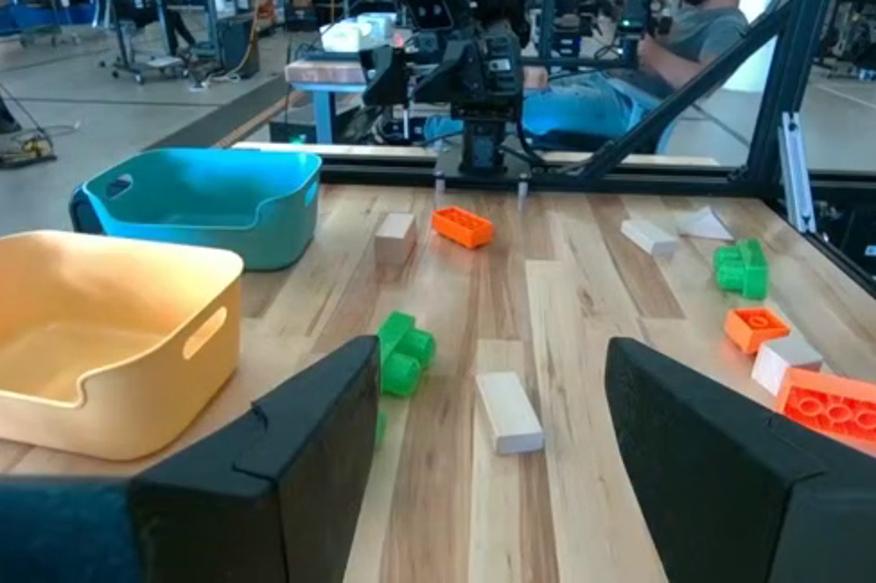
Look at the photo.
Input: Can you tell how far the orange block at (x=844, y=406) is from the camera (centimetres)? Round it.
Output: 36 centimetres
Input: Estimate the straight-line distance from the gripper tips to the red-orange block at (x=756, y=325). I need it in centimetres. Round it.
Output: 40 centimetres
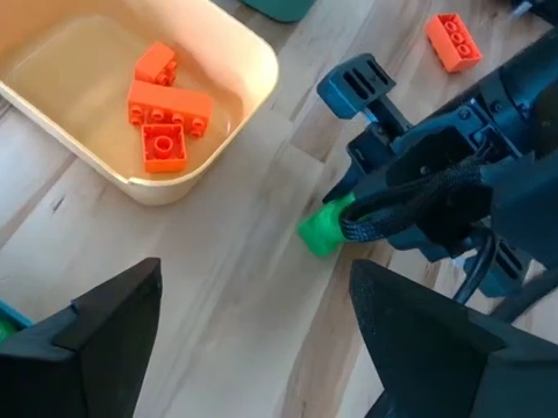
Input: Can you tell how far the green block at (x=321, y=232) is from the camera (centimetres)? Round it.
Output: 29 centimetres
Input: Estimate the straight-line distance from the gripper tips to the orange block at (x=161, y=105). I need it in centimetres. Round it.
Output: 22 centimetres
